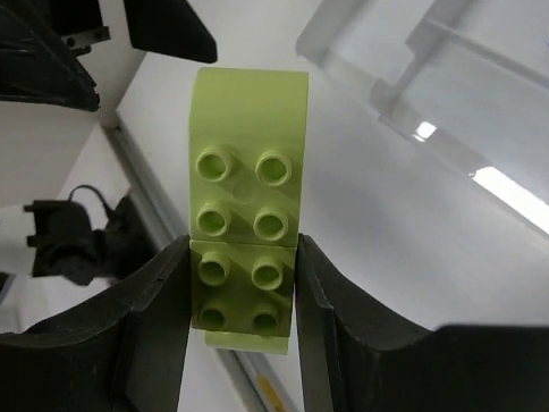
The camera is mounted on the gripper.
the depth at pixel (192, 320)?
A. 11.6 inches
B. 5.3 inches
B.
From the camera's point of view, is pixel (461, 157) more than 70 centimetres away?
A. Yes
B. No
B.
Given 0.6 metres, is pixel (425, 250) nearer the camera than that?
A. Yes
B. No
A.
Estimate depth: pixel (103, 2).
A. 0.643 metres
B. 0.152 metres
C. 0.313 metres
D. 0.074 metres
A.
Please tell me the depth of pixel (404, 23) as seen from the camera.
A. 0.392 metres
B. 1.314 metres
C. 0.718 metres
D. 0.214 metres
A.
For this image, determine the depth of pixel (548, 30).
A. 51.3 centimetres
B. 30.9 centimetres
B.
